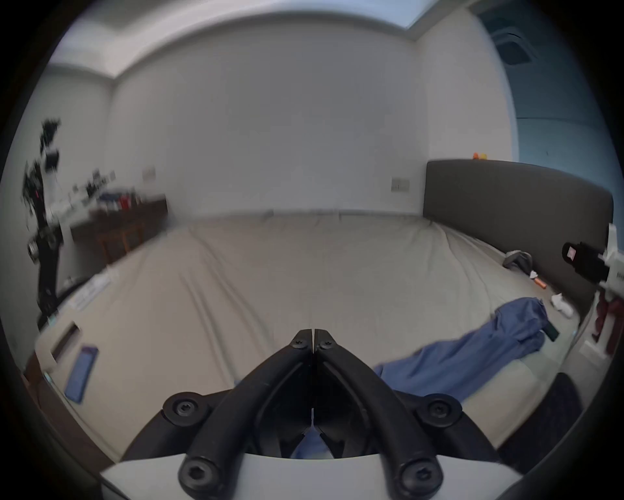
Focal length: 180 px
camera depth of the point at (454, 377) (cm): 19
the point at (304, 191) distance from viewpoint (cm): 134
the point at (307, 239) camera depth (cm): 81
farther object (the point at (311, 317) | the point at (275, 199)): point at (275, 199)
